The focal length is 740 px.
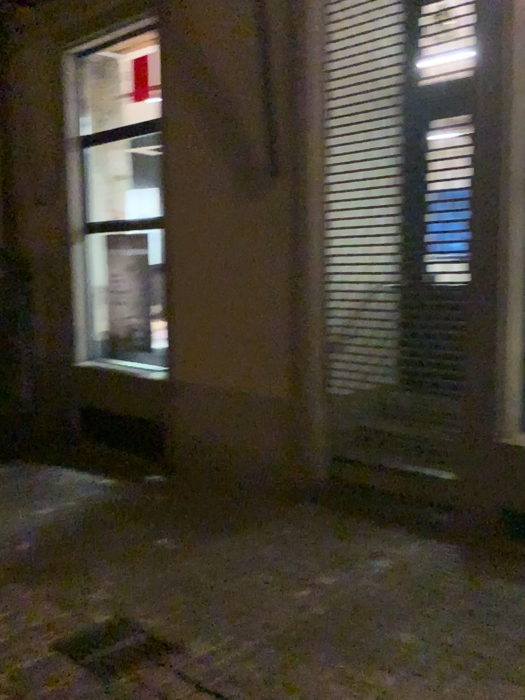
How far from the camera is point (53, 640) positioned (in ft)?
11.4

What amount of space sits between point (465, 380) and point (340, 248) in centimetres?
121

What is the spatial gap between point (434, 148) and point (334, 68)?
2.94ft

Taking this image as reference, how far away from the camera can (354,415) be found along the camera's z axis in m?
4.99

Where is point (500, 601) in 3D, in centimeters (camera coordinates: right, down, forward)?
(113, 120, 356)

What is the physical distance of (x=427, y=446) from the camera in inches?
186

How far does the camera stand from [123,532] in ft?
15.8

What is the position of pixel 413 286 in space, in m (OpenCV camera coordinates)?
(0.94, -0.39, 4.60)

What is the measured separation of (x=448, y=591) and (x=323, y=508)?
4.58ft

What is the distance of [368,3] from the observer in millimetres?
4548

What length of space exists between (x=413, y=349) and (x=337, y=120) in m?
1.58

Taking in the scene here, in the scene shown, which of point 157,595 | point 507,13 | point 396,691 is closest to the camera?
point 396,691

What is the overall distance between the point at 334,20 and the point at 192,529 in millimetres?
3430

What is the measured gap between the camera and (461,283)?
175 inches

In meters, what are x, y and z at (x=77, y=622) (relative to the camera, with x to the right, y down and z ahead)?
(-0.91, 1.34, 3.65)

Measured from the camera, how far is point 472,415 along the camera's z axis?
4.42m

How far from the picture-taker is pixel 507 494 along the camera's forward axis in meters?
4.27

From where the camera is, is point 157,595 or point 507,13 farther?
point 507,13

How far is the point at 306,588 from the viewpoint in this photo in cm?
385

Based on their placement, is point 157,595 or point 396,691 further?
point 157,595

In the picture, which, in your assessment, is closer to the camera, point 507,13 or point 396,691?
point 396,691

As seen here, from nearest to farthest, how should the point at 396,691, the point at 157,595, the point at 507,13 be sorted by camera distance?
the point at 396,691 → the point at 157,595 → the point at 507,13

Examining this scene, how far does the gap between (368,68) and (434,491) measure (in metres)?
2.68
